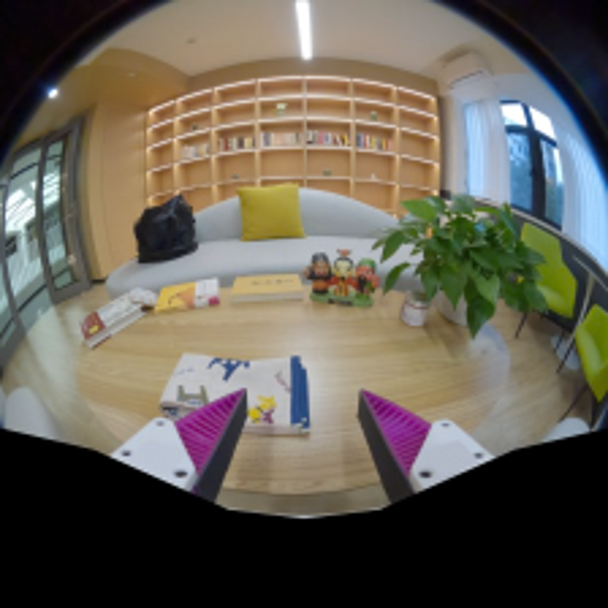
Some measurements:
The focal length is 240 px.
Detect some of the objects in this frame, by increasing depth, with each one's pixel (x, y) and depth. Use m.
1. white and blue book: [278, 403]; 0.354 m
2. green potted plant: [476, 256]; 0.363 m
3. small white jar: [413, 308]; 0.536 m
4. colorful cartoon figurine: [367, 280]; 0.612 m
5. colorful cartoon figurine: [318, 270]; 0.637 m
6. colorful cartoon figurine: [343, 283]; 0.651 m
7. yellow book: [202, 294]; 0.655 m
8. yellow book: [275, 286]; 0.687 m
9. black bag: [166, 232]; 1.083 m
10. yellow pillow: [270, 213]; 1.427 m
11. light gray sofa: [332, 221]; 1.551 m
12. wooden bookshelf: [373, 142]; 2.406 m

